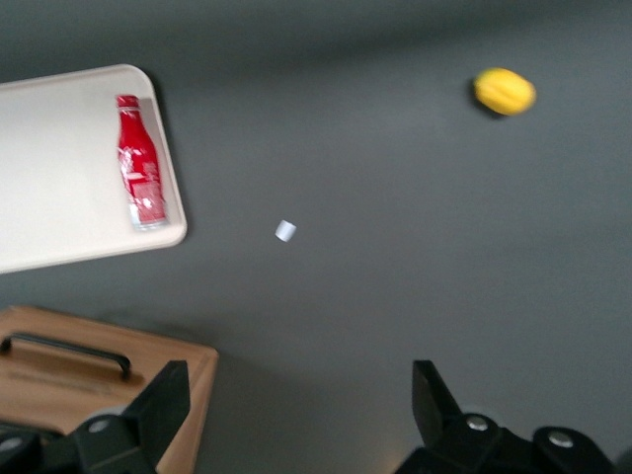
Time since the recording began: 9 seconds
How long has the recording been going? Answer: The recording has been going for 9 seconds.
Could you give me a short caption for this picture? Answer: Open gripper above scattered tabletop items
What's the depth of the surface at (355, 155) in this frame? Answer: approximately 58.0 centimeters
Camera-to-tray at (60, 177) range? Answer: approximately 57.5 centimeters
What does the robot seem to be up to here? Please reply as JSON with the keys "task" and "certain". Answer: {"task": "getting ready to pick up or move something on the table", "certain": false}
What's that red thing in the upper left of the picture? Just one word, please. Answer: Bottle
